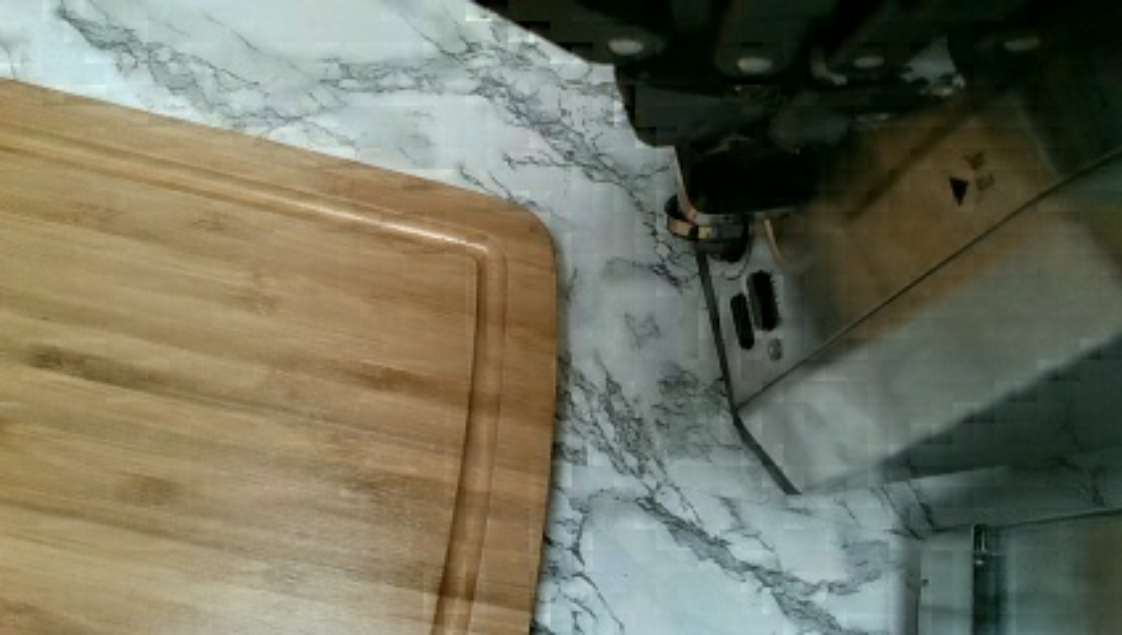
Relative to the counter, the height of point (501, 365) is 0.7 in.
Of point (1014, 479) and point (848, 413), point (1014, 479) is lower.
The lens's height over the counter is 10.2 in.
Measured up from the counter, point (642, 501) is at 0.0 in.
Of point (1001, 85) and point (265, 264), point (265, 264) is lower.
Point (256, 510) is 0.7 in above the counter.
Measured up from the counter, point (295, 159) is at 0.8 in.
